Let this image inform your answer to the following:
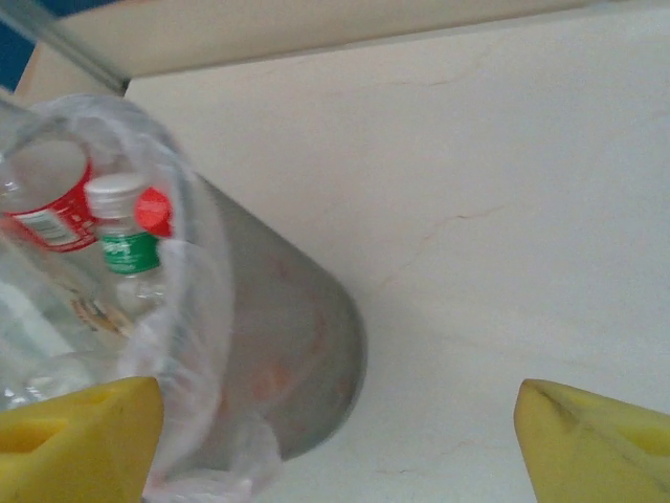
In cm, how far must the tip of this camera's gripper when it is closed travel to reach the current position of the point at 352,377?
31.1

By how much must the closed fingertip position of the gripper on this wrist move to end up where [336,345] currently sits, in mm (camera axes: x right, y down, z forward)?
(2, 47, 260)

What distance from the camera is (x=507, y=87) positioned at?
0.437 meters

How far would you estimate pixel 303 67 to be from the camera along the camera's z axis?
22.92 inches

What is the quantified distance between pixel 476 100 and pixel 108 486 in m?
0.471

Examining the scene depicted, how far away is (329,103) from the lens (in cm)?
54.1

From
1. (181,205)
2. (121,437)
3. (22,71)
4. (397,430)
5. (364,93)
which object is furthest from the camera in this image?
(22,71)

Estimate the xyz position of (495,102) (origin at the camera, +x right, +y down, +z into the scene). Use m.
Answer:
(0.174, -0.160, 0.438)

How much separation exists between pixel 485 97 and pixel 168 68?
1.935 feet

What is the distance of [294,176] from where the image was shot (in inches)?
20.75

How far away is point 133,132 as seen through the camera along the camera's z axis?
0.666 ft

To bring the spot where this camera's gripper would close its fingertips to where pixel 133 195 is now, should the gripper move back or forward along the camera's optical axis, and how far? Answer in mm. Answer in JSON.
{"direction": "forward", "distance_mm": 153}

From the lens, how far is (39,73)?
2.316 feet

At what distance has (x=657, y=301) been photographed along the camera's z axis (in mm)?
324

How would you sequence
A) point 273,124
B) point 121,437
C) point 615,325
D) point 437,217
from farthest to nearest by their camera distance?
point 273,124 → point 437,217 → point 615,325 → point 121,437

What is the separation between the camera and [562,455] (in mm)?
76

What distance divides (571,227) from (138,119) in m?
0.355

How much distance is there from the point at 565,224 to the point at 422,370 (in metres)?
0.187

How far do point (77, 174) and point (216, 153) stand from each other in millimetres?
360

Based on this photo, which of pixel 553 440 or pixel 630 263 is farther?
pixel 630 263

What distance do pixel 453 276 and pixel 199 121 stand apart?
47.1cm

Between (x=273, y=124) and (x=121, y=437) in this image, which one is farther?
(x=273, y=124)

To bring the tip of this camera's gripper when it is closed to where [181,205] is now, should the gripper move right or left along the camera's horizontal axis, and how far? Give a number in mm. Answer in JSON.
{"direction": "left", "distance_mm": 70}

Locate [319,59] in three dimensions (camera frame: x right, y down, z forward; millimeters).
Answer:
(-18, -269, 573)

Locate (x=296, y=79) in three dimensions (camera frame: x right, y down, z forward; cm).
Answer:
(-5.1, -24.4, 58.1)

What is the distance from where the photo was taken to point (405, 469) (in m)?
0.365

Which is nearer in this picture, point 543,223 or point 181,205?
point 181,205
